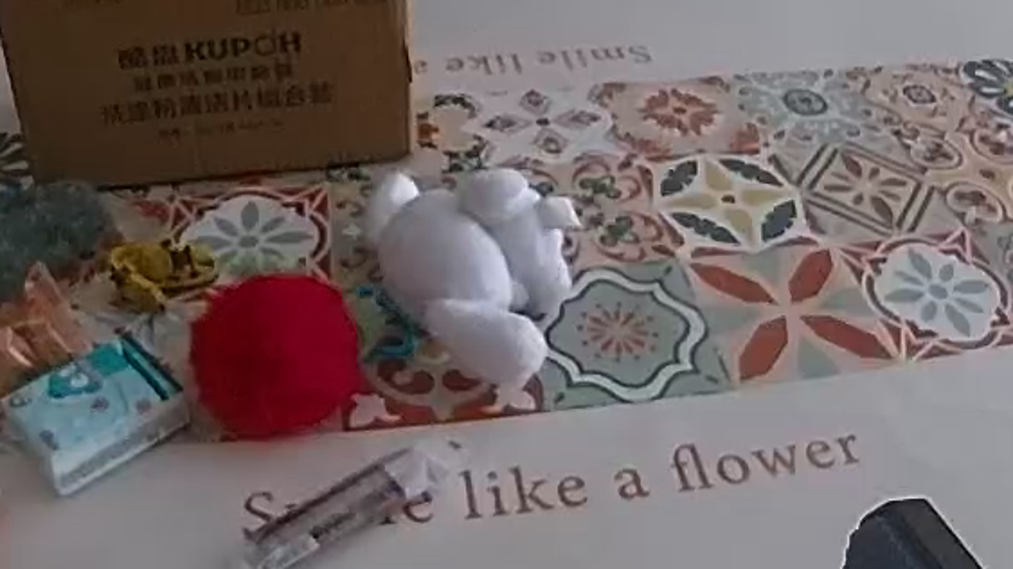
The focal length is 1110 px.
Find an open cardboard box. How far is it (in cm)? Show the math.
Pixel: (211, 18)
Edge pixels: (0, 43), (411, 2)
Size in the image = sqrt((411 - 0)^2 + (43 - 2)^2) = 413 px
Actual size ≈ 23.2 cm
Distance = focal length * actual size / size in the image = 1110 * 23.2 / 413 = 62.4 cm
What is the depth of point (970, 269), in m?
0.561
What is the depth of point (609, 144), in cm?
67.7
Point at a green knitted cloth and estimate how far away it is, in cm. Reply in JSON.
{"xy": [0, 243], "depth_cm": 57.6}
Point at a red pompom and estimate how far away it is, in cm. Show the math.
Pixel: (274, 352)
Edge pixels: (190, 368), (358, 345)
Size in the image = sqrt((358 - 190)^2 + (368 - 345)^2) = 170 px
Actual size ≈ 7.5 cm
Distance = focal length * actual size / size in the image = 1110 * 7.5 / 170 = 49.0 cm
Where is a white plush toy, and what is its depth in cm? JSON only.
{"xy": [472, 261], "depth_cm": 51.4}
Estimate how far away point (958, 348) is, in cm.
51.3
